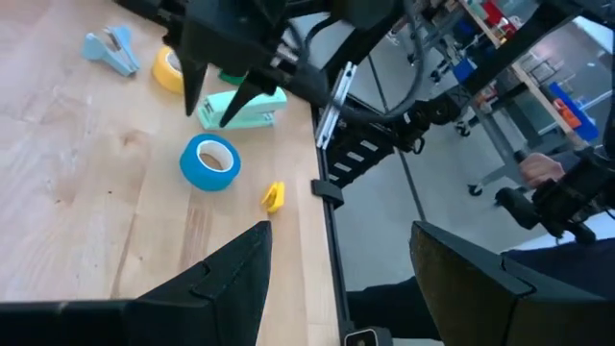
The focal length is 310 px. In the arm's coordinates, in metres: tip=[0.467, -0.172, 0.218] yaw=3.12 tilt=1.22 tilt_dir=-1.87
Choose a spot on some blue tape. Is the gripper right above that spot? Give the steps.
Blue tape: at (209, 160)
Going straight down, the gripper lands: below the picture
Gap right in the picture ≈ -0.013 m
Gap up in the picture ≈ 0.196 m
Picture right, in the arm's axes = (cos(yaw), sin(yaw)) = (cos(3.12), sin(3.12)) = (-1.000, 0.022)
Picture up, in the arm's axes = (-sin(yaw), cos(yaw)) = (-0.022, -1.000)
Move = gap right * picture right + gap up * picture up = -0.013 * (-1.000, 0.022) + 0.196 * (-0.022, -1.000) = (0.009, -0.196) m
Target = tip + move = (0.467, -0.172) + (0.009, -0.196) = (0.476, -0.368) m
Length of the move = sqrt(0.009^2 + (-0.196)^2) = 0.196 m
Lined up (within 0.02 m)? 0.196 >= 0.02, so no
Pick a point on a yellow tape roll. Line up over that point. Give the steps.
Yellow tape roll: at (169, 70)
Going straight down, the gripper lands: below the picture
Gap right in the picture ≈ -0.095 m
Gap up in the picture ≈ 0.292 m
Picture right, in the arm's axes = (cos(yaw), sin(yaw)) = (cos(3.12), sin(3.12)) = (-1.000, 0.022)
Picture up, in the arm's axes = (-sin(yaw), cos(yaw)) = (-0.022, -1.000)
Move = gap right * picture right + gap up * picture up = -0.095 * (-1.000, 0.022) + 0.292 * (-0.022, -1.000) = (0.089, -0.294) m
Target = tip + move = (0.467, -0.172) + (0.089, -0.294) = (0.556, -0.466) m
Length of the move = sqrt(0.089^2 + (-0.294)^2) = 0.307 m
Lined up before the move (within 0.02 m)? 0.307 >= 0.02, so no
